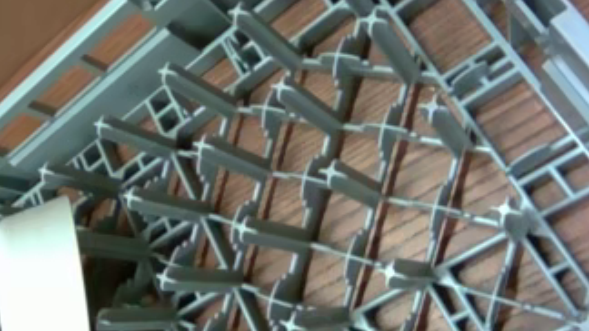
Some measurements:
what is distance of point x=17, y=10 to the camera
45.5 centimetres

Determine whether point x=489, y=91 is positioned at a distance of less than 60 centimetres from the camera.
Yes

What's the distance to point x=73, y=317 from the camera position?
30.8 centimetres

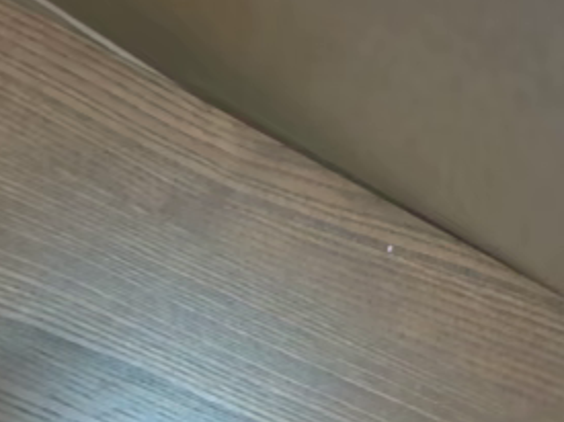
what is distance of point x=44, y=226 to the camera
34.4 centimetres

Determine whether point x=366, y=410 is positioned at a distance of less than 73 centimetres from the camera.
Yes

What's the distance to point x=474, y=156 from the camera position?
39.3 centimetres

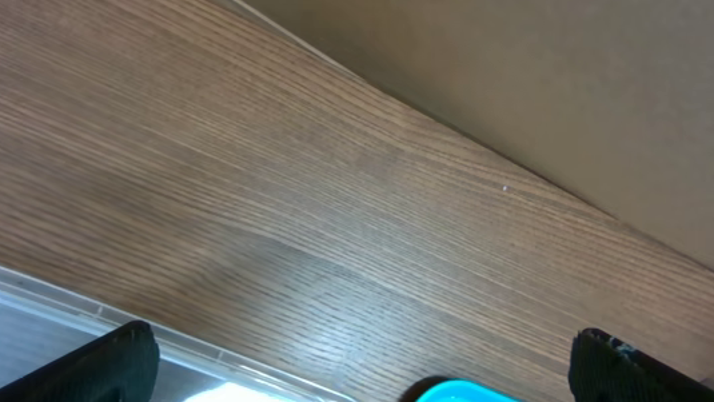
what is distance of point x=123, y=355 to the camera
8.4 centimetres

Determine whether point x=507, y=390 is positioned at a distance of less than 20 centimetres from the camera.
No

What's the distance to point x=83, y=246 from the camera position?
30.7 centimetres

